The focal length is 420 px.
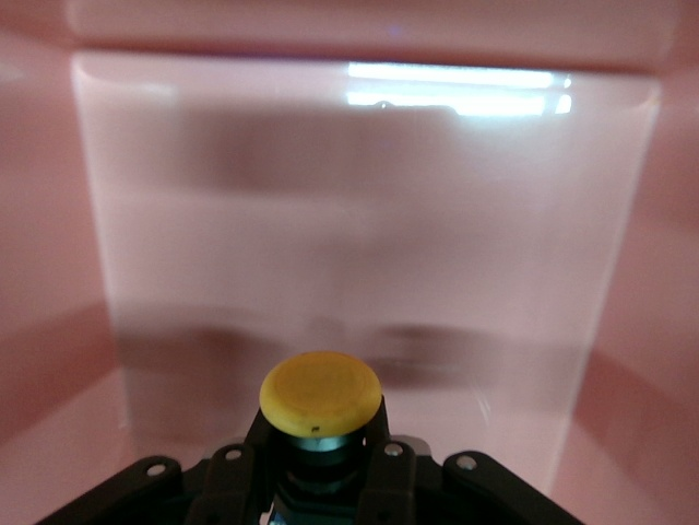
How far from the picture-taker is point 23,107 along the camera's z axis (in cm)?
14.5

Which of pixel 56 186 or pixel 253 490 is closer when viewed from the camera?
pixel 253 490

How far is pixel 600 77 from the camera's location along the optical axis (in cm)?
14.5

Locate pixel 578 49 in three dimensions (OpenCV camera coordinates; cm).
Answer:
(7.4, -7.0, 13.7)

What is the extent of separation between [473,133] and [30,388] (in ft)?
0.640

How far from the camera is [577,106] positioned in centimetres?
15.0

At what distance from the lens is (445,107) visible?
0.155 meters

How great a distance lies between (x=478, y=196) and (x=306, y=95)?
76 millimetres

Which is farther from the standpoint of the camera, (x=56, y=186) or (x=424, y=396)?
(x=424, y=396)

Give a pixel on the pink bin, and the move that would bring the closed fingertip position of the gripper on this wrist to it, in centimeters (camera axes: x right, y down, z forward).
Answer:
(459, 94), offset (5.0, -12.1, -1.1)

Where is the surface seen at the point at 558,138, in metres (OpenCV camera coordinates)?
(0.076, -0.046, 0.154)

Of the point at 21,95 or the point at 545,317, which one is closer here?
the point at 21,95

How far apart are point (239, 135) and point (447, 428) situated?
162 millimetres

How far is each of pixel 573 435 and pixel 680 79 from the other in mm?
146

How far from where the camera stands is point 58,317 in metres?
0.170

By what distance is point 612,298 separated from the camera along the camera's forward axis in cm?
16.6

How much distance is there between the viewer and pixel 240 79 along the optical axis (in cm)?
15.8

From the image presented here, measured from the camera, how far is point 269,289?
187 millimetres
